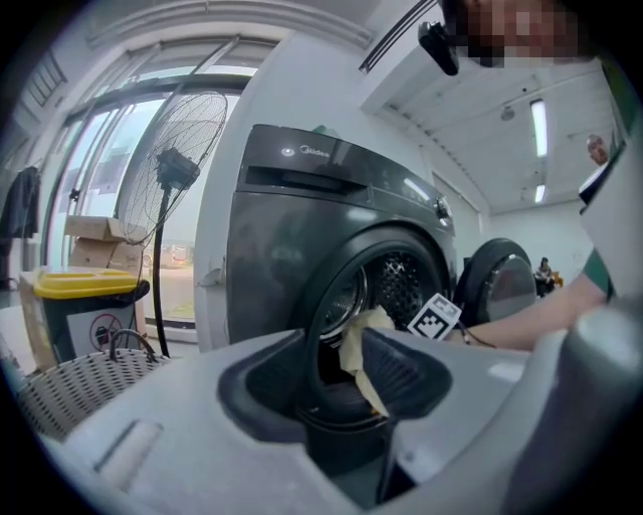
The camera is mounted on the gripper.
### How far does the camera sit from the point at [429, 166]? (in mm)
1864

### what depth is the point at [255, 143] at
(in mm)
185

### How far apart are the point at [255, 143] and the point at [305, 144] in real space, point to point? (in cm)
7.9

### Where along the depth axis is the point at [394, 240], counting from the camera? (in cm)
27.6

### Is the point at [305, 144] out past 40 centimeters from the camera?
no

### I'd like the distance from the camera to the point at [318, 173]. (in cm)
21.4

